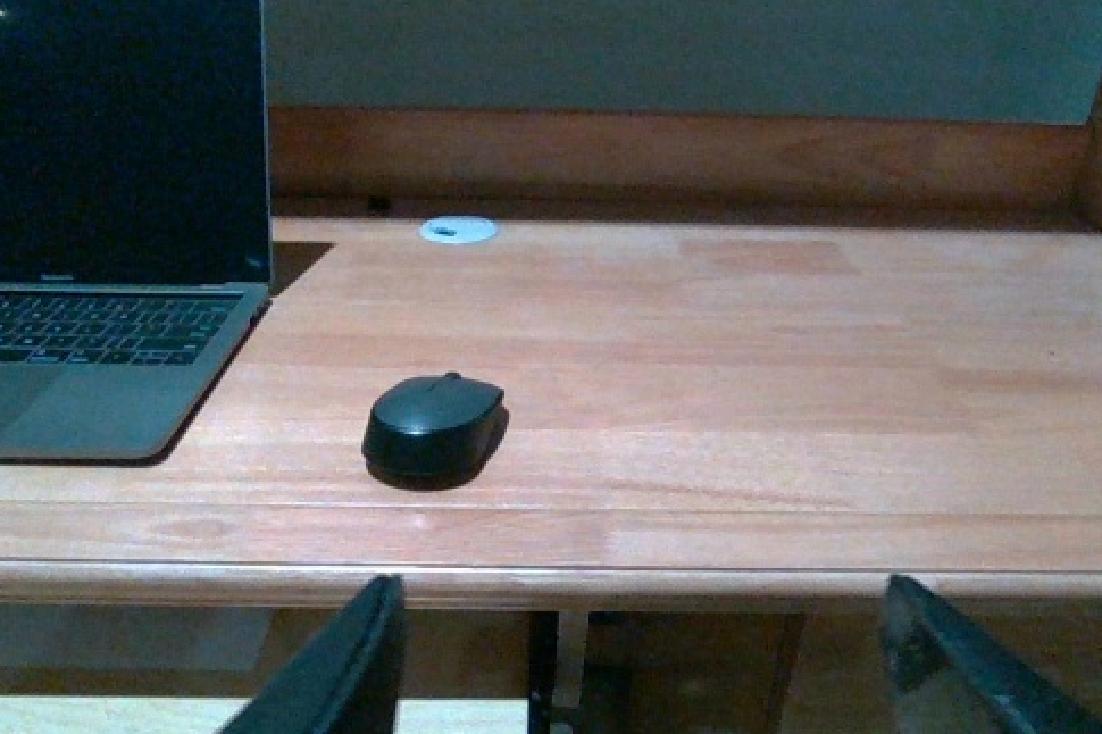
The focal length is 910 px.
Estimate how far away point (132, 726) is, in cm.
40.0
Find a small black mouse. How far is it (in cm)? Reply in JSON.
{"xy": [437, 428], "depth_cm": 42.6}
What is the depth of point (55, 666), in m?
0.429
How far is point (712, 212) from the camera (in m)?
0.800
